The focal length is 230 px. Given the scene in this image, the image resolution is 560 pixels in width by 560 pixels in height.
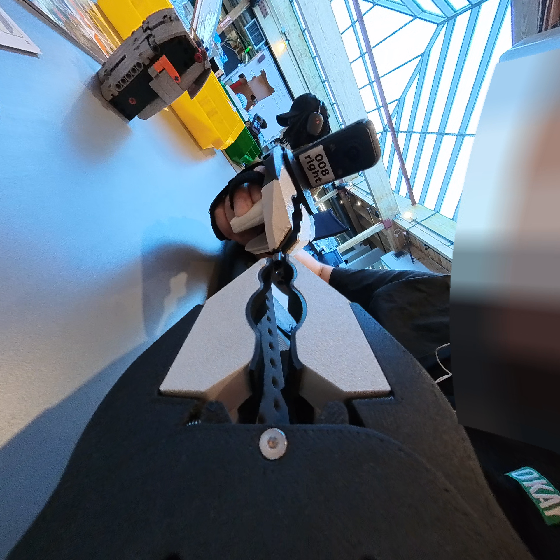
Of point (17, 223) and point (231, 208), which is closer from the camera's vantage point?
point (17, 223)

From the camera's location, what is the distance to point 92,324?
0.401 feet

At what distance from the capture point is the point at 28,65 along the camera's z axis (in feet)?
0.590

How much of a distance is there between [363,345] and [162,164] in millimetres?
333

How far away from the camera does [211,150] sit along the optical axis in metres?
0.612

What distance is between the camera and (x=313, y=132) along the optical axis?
1.225 m

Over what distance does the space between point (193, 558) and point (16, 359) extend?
10.4 centimetres

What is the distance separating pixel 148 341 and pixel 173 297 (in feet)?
0.159

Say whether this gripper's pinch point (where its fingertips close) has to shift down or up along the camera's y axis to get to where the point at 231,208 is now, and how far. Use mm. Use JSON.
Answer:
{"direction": "up", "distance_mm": 53}

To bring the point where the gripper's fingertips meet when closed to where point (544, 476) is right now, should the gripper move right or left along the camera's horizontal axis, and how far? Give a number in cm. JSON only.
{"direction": "right", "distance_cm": 21.8}

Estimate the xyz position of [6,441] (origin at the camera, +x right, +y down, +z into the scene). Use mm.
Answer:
(-91, 54, 78)

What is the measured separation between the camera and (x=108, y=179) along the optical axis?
19.3 cm

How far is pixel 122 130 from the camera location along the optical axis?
0.839 feet

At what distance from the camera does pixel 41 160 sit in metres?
0.146

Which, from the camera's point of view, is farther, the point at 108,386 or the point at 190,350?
the point at 108,386

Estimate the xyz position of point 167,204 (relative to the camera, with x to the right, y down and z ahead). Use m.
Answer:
(-0.124, -0.083, 0.259)

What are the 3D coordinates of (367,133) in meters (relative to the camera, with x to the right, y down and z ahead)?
(0.082, -0.138, 0.221)

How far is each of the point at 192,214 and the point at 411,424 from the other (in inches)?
12.18

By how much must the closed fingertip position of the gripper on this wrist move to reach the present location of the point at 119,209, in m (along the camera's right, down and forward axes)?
(-0.127, -0.041, 0.033)

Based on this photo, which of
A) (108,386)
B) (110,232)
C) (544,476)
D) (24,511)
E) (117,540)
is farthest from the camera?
(544,476)

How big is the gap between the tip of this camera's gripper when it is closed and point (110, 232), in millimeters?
121

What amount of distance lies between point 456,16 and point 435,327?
7068 mm

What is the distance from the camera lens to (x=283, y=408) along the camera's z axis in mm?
207

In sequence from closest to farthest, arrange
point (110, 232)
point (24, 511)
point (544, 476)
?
point (24, 511) → point (110, 232) → point (544, 476)

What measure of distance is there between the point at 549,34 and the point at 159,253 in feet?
9.757

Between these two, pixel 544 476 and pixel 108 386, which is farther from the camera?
pixel 544 476

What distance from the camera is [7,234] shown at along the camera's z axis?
109mm
